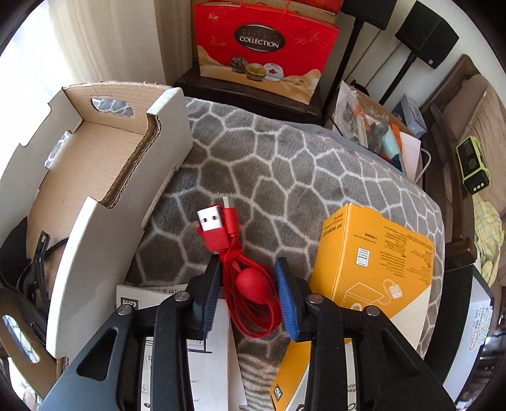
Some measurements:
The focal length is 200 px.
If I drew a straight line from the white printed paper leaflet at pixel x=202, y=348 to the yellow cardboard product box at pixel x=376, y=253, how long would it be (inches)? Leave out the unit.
4.8
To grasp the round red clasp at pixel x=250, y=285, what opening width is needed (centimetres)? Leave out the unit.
1.6
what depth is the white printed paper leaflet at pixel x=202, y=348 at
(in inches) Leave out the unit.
3.8
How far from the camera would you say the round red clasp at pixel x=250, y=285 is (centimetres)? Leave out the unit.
9.9
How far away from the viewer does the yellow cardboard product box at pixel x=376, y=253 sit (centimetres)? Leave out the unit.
9.7
